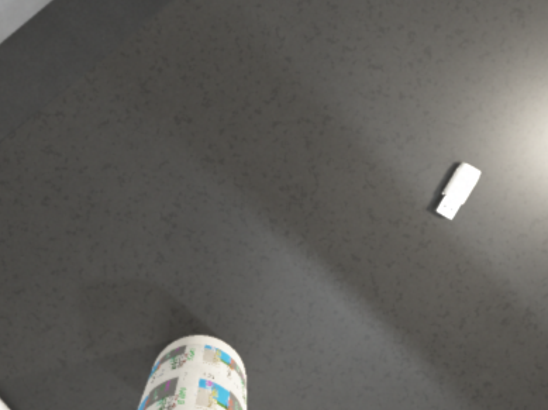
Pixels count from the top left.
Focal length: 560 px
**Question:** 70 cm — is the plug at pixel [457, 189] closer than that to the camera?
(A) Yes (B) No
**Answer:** A

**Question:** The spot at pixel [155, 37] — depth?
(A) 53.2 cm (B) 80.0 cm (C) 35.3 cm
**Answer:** C

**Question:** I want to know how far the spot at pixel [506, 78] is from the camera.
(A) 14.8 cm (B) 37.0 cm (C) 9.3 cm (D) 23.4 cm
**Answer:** B

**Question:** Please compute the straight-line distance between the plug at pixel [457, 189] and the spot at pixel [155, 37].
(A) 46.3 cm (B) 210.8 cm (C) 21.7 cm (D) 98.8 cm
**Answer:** C

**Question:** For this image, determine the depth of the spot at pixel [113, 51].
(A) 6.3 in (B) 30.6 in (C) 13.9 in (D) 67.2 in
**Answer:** C

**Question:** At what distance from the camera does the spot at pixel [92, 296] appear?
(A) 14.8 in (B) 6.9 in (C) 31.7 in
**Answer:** A

